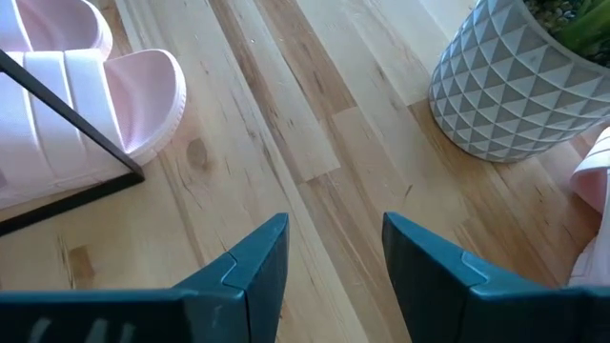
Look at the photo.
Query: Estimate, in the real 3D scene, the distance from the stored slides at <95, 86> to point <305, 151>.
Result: 16.6 cm
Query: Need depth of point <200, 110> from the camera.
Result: 28.0 cm
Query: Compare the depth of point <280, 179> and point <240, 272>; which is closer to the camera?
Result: point <240, 272>
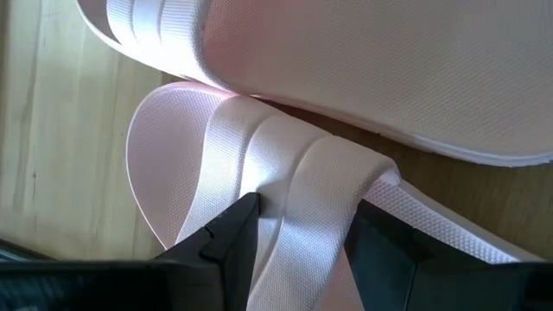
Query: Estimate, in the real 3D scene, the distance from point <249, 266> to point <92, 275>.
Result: 5.5 cm
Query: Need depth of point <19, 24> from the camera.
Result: 42.1 cm
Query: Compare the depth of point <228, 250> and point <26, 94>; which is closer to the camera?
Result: point <228, 250>
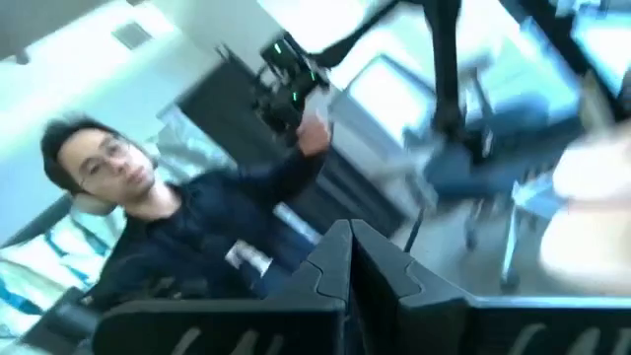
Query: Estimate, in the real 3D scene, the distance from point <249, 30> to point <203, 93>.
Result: 64.0 cm
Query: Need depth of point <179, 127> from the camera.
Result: 209.0 cm
